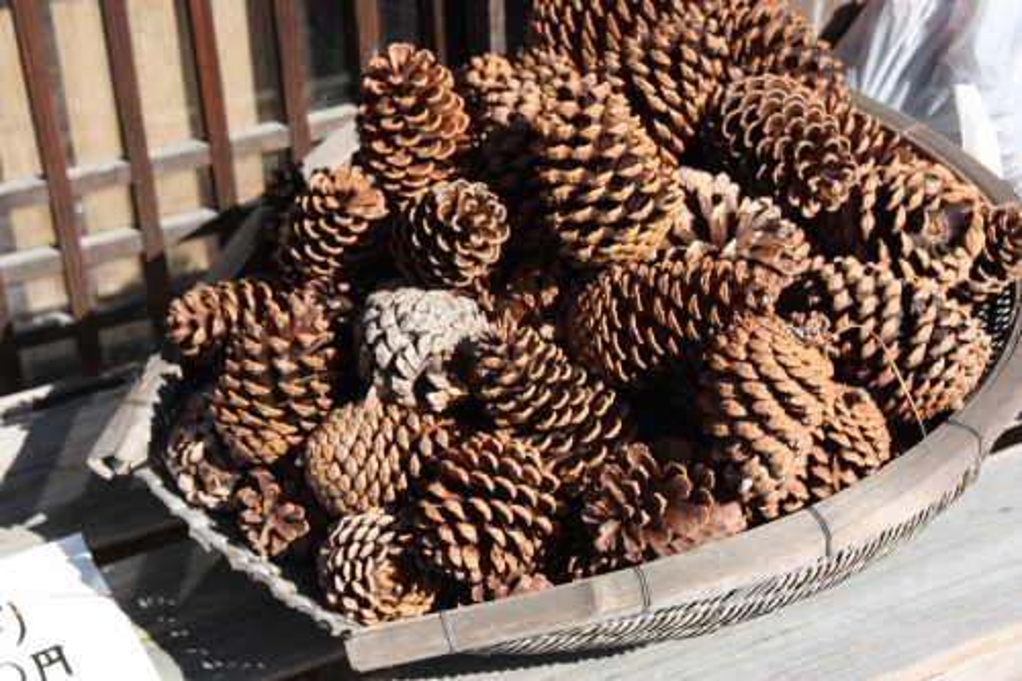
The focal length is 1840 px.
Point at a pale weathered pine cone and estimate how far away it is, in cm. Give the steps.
Position in the image: (415, 344)
Edges: (401, 403), (426, 291)
Apparent size = √((426 - 401)² + (403 - 291)²) = 115 px
Physical size ≈ 6.2 cm
Distance = focal length × physical size / apparent size = 1840 × 6.2 / 115 = 99.2 cm
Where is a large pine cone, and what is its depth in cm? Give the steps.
Position in the image: (896, 336)
Edges: (806, 275), (971, 389)
Apparent size = √((971 - 806)² + (389 - 275)²) = 201 px
Physical size ≈ 11.0 cm
Distance = focal length × physical size / apparent size = 1840 × 11.0 / 201 = 100.7 cm
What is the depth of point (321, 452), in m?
0.981
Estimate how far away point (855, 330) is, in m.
1.010
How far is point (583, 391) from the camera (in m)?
0.987
